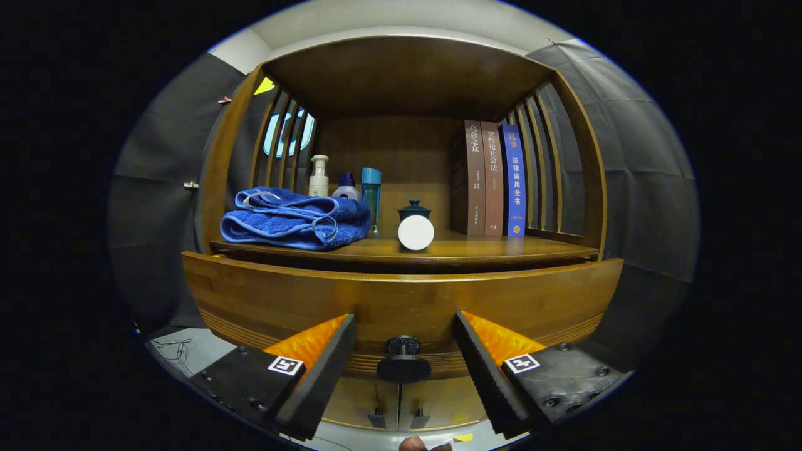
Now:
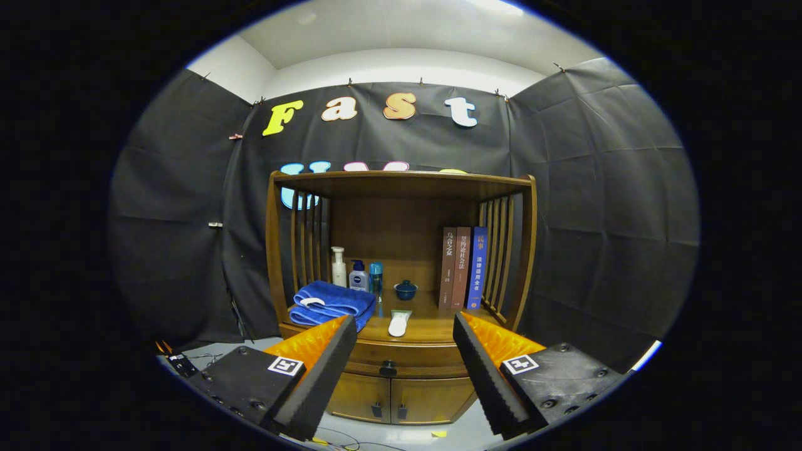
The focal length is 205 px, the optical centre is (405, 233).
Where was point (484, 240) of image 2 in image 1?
[517, 140]
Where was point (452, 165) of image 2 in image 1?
hidden
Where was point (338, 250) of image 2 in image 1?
[320, 158]
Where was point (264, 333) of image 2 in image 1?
hidden
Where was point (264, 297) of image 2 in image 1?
hidden
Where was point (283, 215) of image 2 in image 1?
[264, 167]
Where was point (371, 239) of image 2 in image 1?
[365, 159]
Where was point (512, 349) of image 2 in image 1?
on the gripper
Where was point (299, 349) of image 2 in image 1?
on the gripper
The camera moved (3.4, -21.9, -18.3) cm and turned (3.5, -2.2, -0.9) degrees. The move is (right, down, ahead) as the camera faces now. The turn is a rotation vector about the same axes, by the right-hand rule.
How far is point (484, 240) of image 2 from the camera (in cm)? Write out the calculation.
Same point in image 1: (517, 140)
Lens distortion: too large to triangulate
Estimated depth ≈ 52.1 cm
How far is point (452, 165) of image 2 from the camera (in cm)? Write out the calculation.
Same point in image 1: hidden, so can't triangulate
Estimated depth ≈ 99.7 cm
